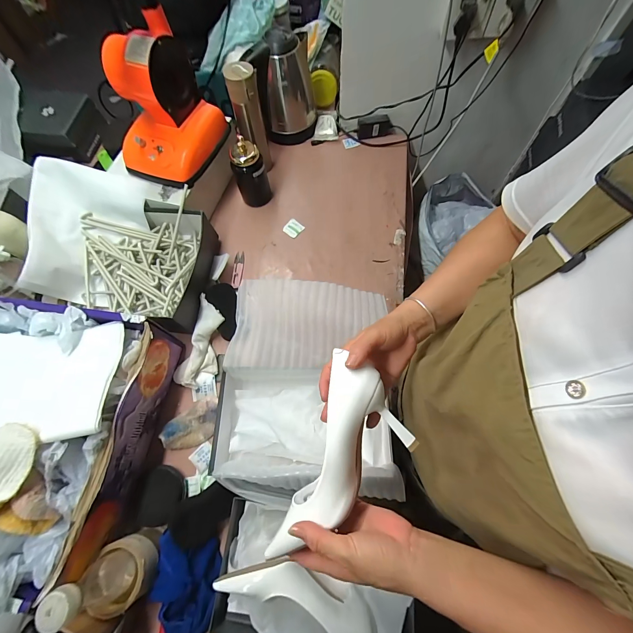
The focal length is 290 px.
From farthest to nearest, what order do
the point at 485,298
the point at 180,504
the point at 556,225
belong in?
the point at 180,504 → the point at 485,298 → the point at 556,225

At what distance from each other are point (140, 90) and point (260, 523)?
2.702ft

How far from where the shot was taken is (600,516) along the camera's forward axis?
0.570ft

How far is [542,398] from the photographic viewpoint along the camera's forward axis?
213 mm

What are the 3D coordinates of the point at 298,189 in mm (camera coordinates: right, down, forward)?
(-48, -341, 787)

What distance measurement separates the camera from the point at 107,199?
666mm

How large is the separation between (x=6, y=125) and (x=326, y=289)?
3.159 feet

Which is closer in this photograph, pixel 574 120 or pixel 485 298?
pixel 485 298

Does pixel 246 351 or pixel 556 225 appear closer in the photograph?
pixel 556 225

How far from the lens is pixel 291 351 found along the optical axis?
0.53 meters

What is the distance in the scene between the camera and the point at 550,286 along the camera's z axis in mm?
217

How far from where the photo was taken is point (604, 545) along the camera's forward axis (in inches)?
6.84

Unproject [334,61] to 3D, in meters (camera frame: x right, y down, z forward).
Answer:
(0.056, -0.802, 0.923)

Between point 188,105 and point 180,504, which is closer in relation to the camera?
point 180,504

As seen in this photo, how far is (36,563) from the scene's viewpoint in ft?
1.27

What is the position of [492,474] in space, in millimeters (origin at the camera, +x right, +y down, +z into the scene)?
(158, 143, 264)

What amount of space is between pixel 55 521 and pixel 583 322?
2.104 ft

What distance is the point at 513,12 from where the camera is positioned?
0.56 meters

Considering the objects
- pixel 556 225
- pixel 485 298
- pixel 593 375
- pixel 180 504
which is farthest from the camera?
pixel 180 504

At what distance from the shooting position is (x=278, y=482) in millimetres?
462

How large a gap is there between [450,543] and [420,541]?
32mm

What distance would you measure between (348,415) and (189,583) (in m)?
0.40

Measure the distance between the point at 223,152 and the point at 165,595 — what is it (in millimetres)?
872
